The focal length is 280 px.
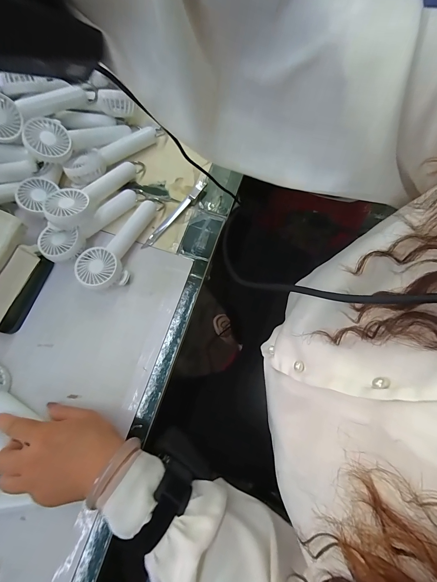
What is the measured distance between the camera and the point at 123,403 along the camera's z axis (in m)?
0.35

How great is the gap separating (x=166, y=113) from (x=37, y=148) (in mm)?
284

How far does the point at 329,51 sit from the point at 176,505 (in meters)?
0.39

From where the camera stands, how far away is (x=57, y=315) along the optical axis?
38.4 centimetres

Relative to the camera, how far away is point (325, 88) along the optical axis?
183mm

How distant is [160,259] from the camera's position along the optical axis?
40.1 cm

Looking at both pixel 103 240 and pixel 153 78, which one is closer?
pixel 153 78

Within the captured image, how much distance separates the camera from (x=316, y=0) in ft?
0.55

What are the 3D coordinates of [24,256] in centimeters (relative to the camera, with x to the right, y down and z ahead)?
(-25.7, -4.6, 36.4)

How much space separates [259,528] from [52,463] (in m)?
0.22

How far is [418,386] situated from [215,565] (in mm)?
243

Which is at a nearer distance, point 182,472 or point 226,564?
point 226,564

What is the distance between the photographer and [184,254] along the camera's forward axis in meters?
0.40

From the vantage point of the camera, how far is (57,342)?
37.4 centimetres

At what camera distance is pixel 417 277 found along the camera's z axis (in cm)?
17.1

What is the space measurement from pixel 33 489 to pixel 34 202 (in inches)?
13.71

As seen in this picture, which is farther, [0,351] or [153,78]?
[0,351]

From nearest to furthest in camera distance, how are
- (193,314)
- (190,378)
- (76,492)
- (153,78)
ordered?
(153,78)
(76,492)
(190,378)
(193,314)

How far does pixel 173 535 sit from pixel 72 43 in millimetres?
377

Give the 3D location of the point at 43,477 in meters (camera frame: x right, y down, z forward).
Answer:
(-0.171, 0.182, 0.269)

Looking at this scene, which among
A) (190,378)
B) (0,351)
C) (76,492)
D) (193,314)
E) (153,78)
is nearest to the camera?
(153,78)

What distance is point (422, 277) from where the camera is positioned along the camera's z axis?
169 mm

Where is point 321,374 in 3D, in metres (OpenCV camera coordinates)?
(0.082, 0.066, 0.220)
